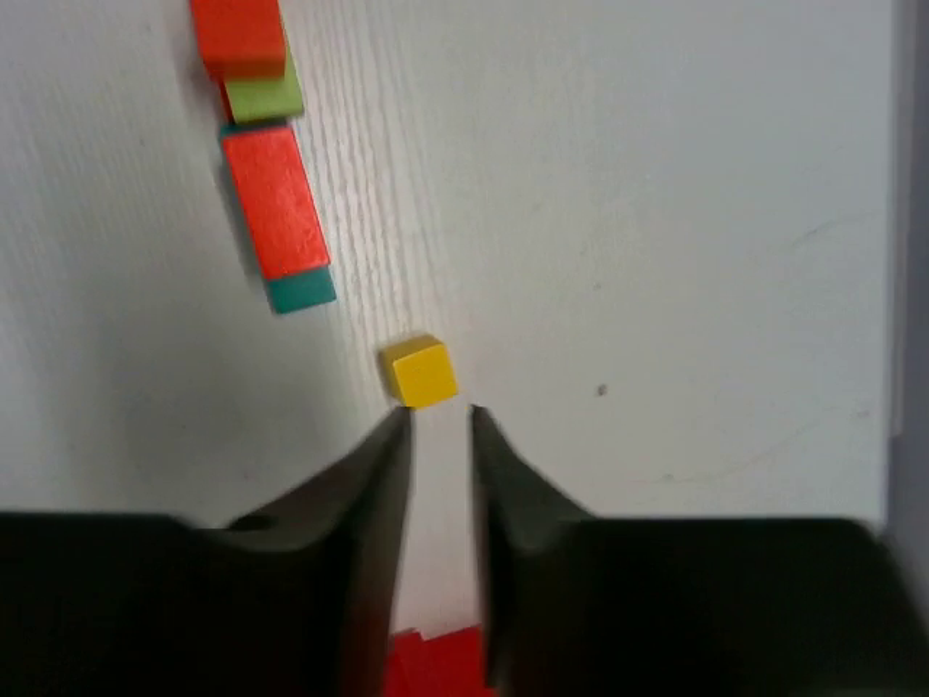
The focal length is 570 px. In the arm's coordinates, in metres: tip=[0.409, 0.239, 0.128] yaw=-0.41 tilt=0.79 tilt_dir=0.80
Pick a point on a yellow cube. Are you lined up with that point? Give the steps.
Yellow cube: at (417, 363)
Where the gripper would land if lowered straight down: (364, 353)
Offset right in the picture ~ 0.018 m
Offset up in the picture ~ -0.002 m
Picture right, in the arm's axes = (cos(yaw), sin(yaw)) = (cos(-0.41), sin(-0.41)) = (0.917, -0.399)
Picture up, in the arm's axes = (-sin(yaw), cos(yaw)) = (0.399, 0.917)
Move = offset right * picture right + offset up * picture up = 0.018 * (0.917, -0.399) + (-0.002) * (0.399, 0.917) = (0.016, -0.009) m
New position = tip + move = (0.409, 0.239) + (0.016, -0.009) = (0.425, 0.230) m
Distance to move = sqrt(0.016**2 + (-0.009)**2) = 0.018 m
Lined up (within 0.02 m)? 0.018 < 0.02, so yes
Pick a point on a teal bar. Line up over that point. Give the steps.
Teal bar: at (308, 289)
Where the gripper would land if lowered straight down: (364, 353)
Offset right in the picture ~ -0.025 m
Offset up in the picture ~ 0.030 m
Picture right, in the arm's axes = (cos(yaw), sin(yaw)) = (cos(-0.41), sin(-0.41)) = (0.917, -0.399)
Picture up, in the arm's axes = (-sin(yaw), cos(yaw)) = (0.399, 0.917)
Move = offset right * picture right + offset up * picture up = -0.025 * (0.917, -0.399) + 0.030 * (0.399, 0.917) = (-0.011, 0.037) m
New position = tip + move = (0.409, 0.239) + (-0.011, 0.037) = (0.398, 0.276) m
Distance to move = sqrt((-0.011)**2 + 0.037**2) = 0.039 m
Lined up already (within 0.02 m)? 0.039 >= 0.02, so no
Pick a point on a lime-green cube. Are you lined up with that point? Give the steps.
Lime-green cube: at (256, 100)
Where the gripper would land if lowered straight down: (364, 353)
Offset right in the picture ~ -0.042 m
Offset up in the picture ~ 0.095 m
Picture right, in the arm's axes = (cos(yaw), sin(yaw)) = (cos(-0.41), sin(-0.41)) = (0.917, -0.399)
Picture up, in the arm's axes = (-sin(yaw), cos(yaw)) = (0.399, 0.917)
Move = offset right * picture right + offset up * picture up = -0.042 * (0.917, -0.399) + 0.095 * (0.399, 0.917) = (-0.001, 0.104) m
New position = tip + move = (0.409, 0.239) + (-0.001, 0.104) = (0.408, 0.343) m
Distance to move = sqrt((-0.001)**2 + 0.104**2) = 0.104 m
Lined up (within 0.02 m)? 0.104 >= 0.02, so no
